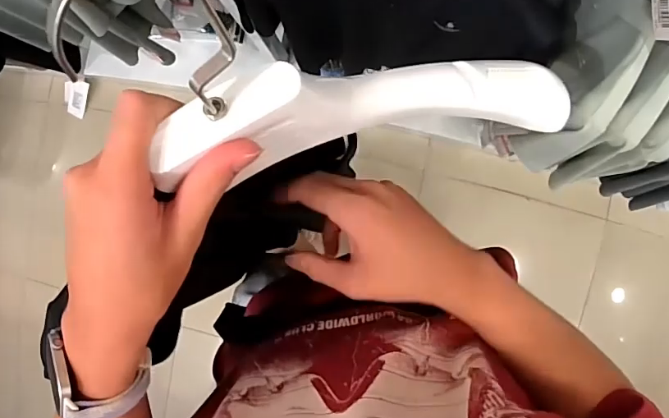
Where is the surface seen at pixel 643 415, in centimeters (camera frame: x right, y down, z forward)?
(23.8, 14.7, 30.0)

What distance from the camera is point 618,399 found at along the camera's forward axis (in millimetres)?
316

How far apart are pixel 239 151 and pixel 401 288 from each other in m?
0.170

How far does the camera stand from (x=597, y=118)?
1.935 ft

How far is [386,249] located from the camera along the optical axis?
330mm

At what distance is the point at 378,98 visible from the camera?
0.854ft

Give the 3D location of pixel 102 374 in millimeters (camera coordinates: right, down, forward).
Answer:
(-121, 88, 235)

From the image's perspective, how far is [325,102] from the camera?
9.59 inches

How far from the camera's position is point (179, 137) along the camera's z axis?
0.206 meters

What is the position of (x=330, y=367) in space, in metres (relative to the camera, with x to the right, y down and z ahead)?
(-0.001, 0.104, 0.321)

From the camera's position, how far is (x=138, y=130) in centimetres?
19.2

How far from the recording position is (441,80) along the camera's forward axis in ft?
0.913

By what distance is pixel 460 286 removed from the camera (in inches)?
12.90
